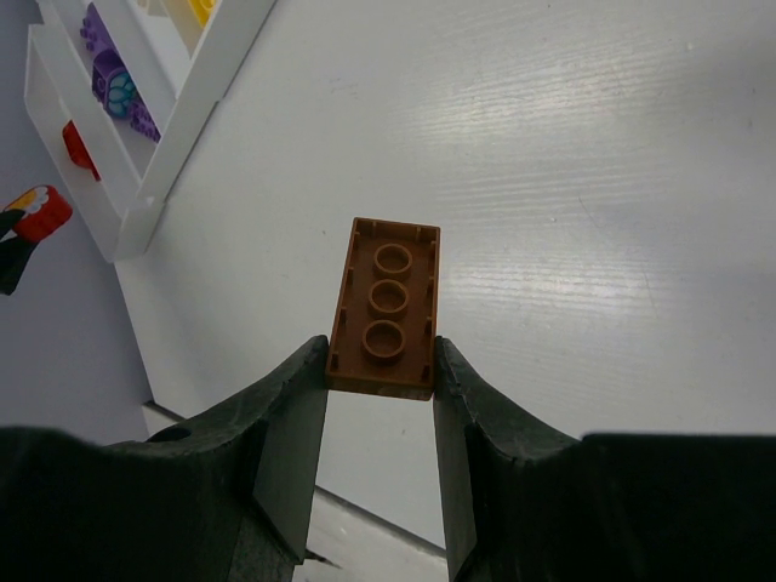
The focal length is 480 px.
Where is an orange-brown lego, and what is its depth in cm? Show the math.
Pixel: (381, 351)
Opposite edges: (338, 303), (436, 314)
Apparent size = √((436 − 338)² + (314 − 303)²) = 99 px
Actual size ≈ 3.2 cm
Distance from the camera = focal length × actual size ÷ apparent size = 480 × 3.2 ÷ 99 = 15.5 cm
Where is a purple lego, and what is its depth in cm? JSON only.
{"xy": [141, 121], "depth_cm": 48.6}
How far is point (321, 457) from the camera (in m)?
0.50
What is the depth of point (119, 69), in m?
0.46
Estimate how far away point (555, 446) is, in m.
0.07
